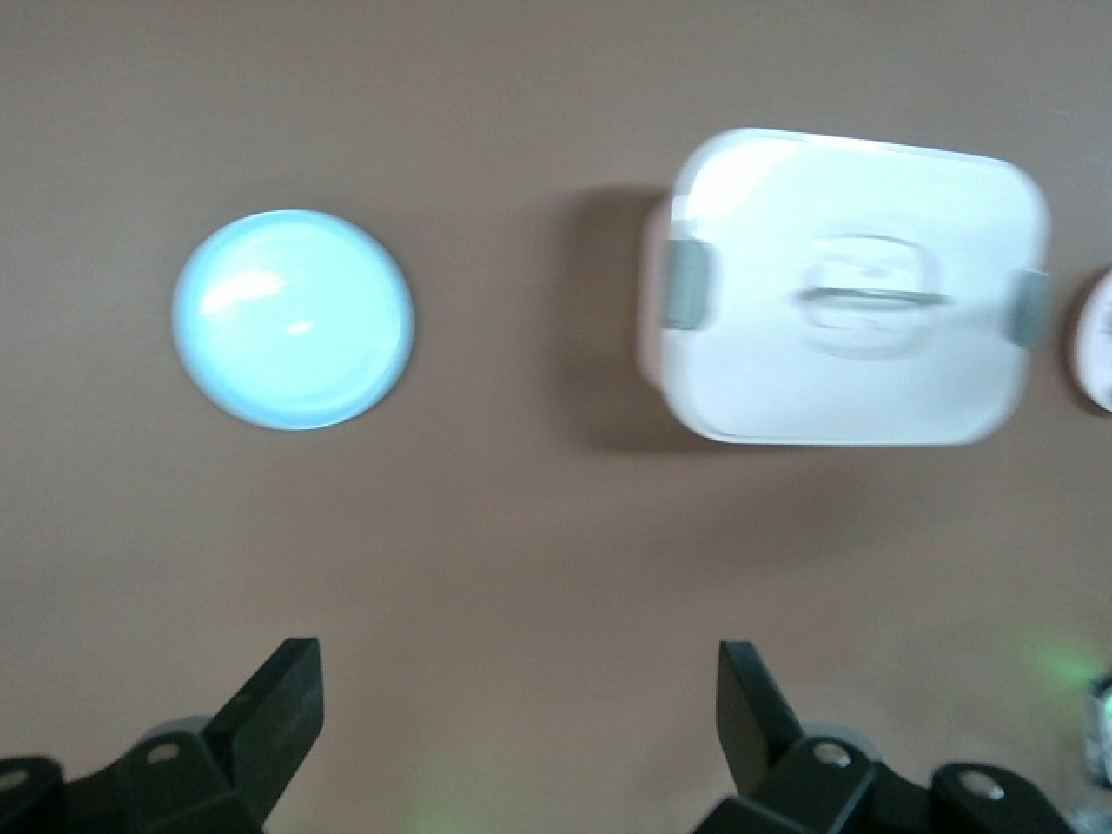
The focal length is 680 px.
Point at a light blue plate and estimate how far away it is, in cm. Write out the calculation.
Pixel: (291, 299)
Endpoints: (174, 319), (412, 319)
Apparent span = 412 - 174 = 238 px
Physical span: about 19.6 cm
Depth = focal length * physical span / apparent span = 680 * 19.6 / 238 = 56.0 cm
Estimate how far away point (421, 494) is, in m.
0.640
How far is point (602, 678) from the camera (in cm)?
71.4
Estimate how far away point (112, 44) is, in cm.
52.8
